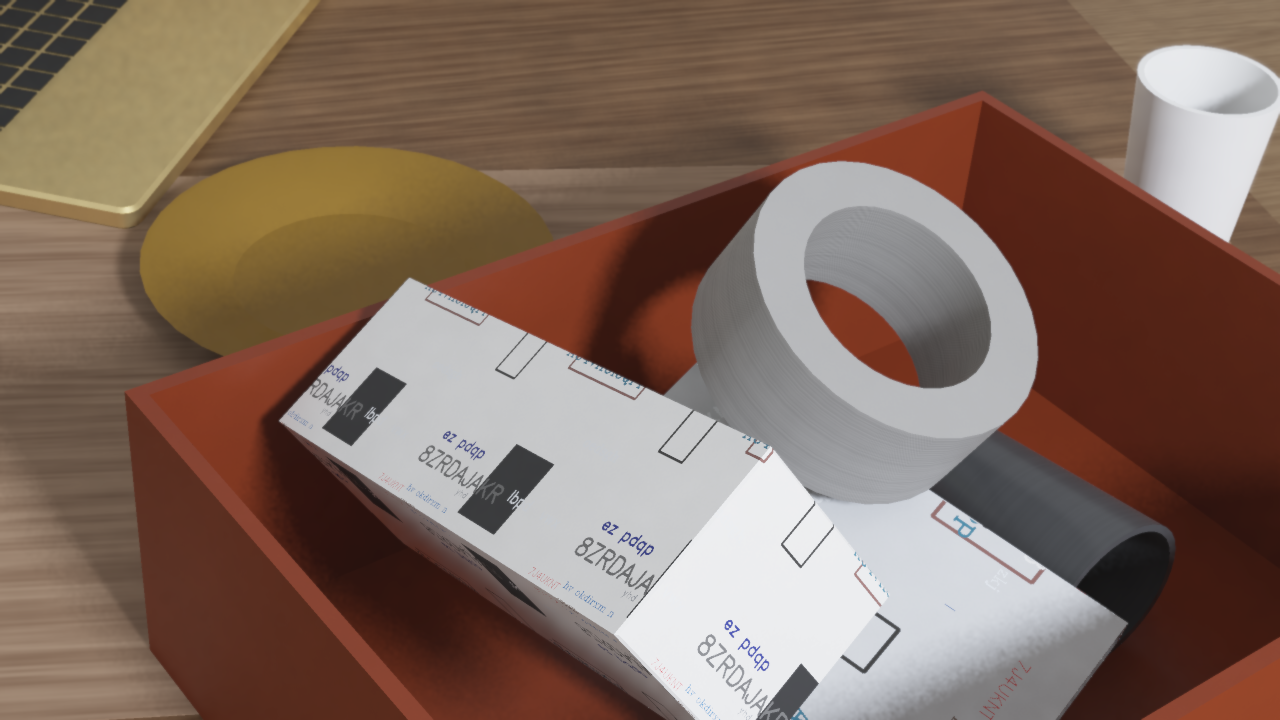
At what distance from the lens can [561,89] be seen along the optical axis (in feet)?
3.71

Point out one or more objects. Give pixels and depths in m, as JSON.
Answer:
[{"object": "cup", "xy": [1198, 143], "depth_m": 0.933}]

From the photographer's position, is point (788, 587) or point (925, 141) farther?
point (925, 141)

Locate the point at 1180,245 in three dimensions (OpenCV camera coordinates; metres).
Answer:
(0.214, -0.045, 0.840)

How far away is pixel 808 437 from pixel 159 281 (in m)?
0.35

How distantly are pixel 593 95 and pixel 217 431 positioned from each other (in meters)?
0.45

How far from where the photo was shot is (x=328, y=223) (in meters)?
1.00

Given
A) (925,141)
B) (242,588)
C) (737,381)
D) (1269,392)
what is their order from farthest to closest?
(925,141)
(1269,392)
(737,381)
(242,588)

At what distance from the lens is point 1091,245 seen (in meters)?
0.88

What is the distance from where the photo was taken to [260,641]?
67.7 centimetres

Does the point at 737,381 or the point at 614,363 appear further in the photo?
the point at 614,363

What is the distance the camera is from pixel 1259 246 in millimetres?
1052

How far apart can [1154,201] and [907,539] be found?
0.19 metres

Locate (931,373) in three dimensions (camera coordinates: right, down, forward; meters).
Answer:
(0.108, 0.005, 0.787)

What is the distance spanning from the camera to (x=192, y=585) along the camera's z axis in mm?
714

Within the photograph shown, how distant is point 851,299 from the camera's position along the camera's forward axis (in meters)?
0.92

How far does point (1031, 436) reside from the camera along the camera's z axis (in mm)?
911

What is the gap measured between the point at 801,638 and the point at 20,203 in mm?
540
